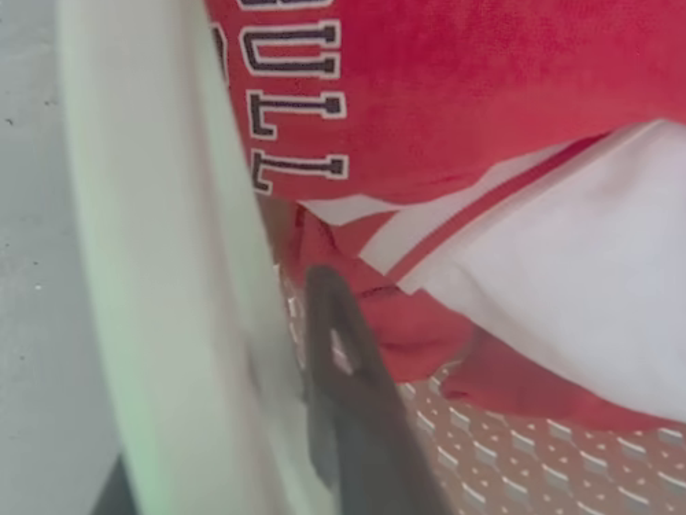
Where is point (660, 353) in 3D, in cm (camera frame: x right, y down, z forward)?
(7.8, 2.4, 17.1)

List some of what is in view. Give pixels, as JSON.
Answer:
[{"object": "white loop handle", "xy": [143, 184]}]

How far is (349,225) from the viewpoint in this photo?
169 mm

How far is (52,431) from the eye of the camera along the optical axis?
23.0 centimetres

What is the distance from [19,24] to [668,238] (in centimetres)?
18.9

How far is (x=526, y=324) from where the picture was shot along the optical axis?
174 millimetres

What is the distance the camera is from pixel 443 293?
17.6cm

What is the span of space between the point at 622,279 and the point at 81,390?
174 mm

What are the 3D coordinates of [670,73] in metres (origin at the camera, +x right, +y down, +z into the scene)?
(0.069, -0.039, 0.147)

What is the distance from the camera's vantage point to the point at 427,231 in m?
0.169

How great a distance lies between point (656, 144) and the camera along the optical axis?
0.158 m

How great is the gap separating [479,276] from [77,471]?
0.161m

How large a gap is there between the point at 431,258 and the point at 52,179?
0.125 m

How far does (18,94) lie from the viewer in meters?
0.201

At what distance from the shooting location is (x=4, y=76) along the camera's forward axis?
199 millimetres

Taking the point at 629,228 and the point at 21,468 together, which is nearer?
the point at 629,228
